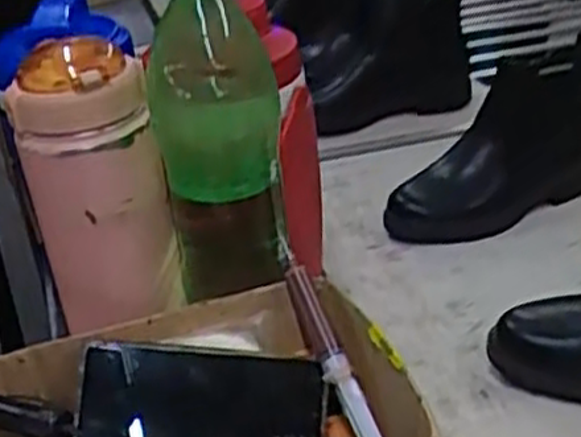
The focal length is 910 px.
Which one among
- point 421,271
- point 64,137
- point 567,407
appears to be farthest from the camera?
point 421,271

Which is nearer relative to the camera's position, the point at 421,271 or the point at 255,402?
the point at 255,402

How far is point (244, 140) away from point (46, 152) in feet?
0.43

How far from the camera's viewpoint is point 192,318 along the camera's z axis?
0.61m

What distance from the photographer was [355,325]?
1.956 ft

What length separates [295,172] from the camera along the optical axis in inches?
30.27

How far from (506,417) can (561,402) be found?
0.04 metres

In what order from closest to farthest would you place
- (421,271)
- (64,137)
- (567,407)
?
(64,137), (567,407), (421,271)

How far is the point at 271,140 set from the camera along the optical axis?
0.62m

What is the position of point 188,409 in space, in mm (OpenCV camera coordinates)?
(-68, 127, 598)

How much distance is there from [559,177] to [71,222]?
523 millimetres

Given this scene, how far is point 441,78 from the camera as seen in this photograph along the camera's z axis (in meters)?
1.26

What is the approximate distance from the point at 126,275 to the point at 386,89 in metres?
0.63

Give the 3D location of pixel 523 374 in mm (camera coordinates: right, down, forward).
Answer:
(181, 121, 708)

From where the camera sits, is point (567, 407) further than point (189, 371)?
Yes

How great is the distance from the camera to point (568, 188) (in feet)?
3.12

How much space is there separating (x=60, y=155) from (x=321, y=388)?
0.764 feet

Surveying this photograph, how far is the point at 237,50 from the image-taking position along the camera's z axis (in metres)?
0.64

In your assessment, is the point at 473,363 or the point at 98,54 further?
the point at 473,363

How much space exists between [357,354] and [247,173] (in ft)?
0.48

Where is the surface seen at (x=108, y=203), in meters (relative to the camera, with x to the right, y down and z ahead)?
(-0.123, -0.010, 0.617)

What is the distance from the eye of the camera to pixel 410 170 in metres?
0.98

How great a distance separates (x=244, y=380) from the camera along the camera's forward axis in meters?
0.61
